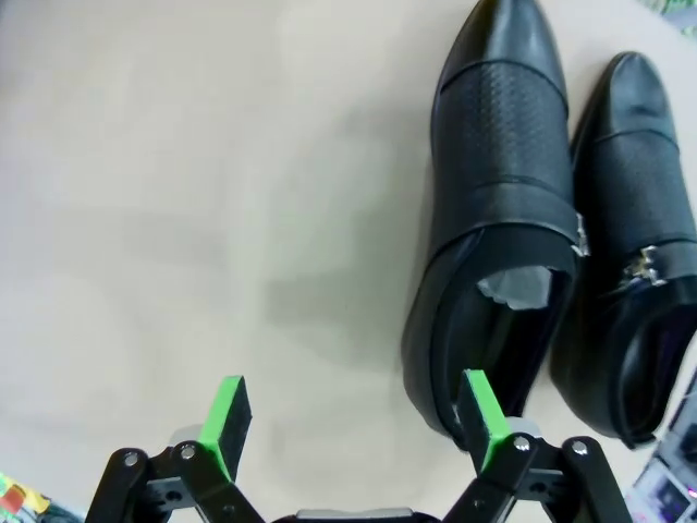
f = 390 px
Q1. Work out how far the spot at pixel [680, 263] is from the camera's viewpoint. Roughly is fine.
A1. 17 cm

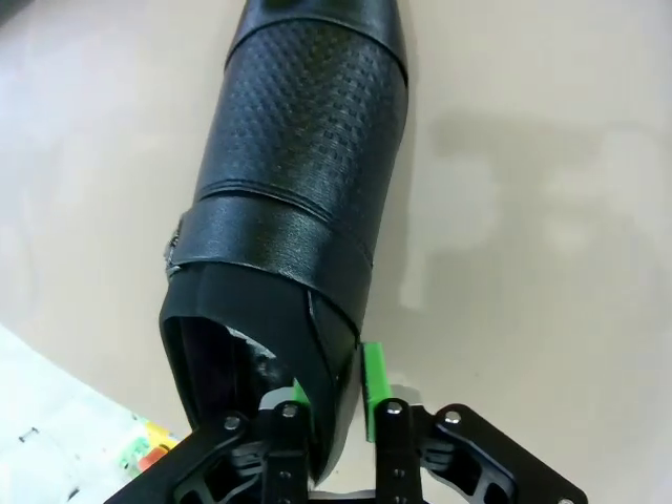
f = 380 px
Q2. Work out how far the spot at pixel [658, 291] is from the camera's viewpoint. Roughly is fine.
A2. 15 cm

